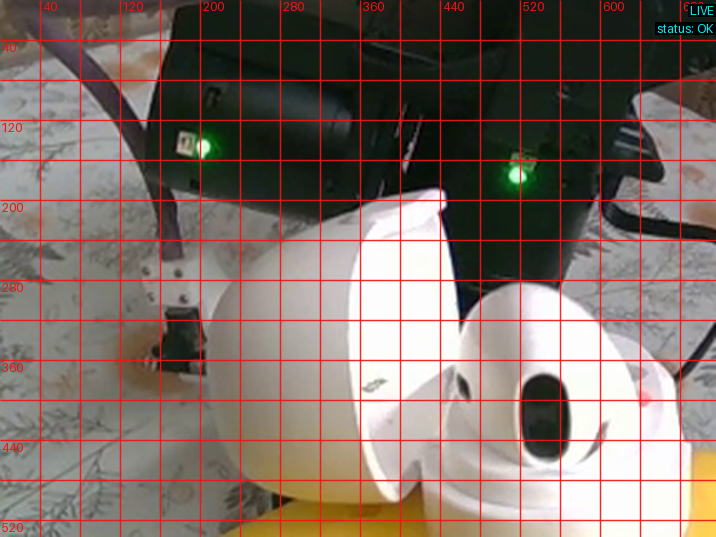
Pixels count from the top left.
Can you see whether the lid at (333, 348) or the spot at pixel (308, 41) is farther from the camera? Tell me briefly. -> The more distant is the spot at pixel (308, 41).
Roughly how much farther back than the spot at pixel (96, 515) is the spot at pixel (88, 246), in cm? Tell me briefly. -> Depth difference is 12.7 centimetres.
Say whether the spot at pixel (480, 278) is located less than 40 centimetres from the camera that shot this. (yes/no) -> yes
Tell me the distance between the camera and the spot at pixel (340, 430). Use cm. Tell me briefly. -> The spot at pixel (340, 430) sits about 7.1 centimetres away.
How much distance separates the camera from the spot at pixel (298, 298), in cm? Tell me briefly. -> The spot at pixel (298, 298) sits about 7.3 centimetres away.
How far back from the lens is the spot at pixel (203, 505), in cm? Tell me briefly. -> About 41.0 centimetres.
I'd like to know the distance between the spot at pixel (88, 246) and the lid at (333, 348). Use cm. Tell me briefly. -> roughly 47.8 centimetres
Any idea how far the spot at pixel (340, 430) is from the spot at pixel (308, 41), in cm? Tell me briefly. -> It comes to 20.2 centimetres.
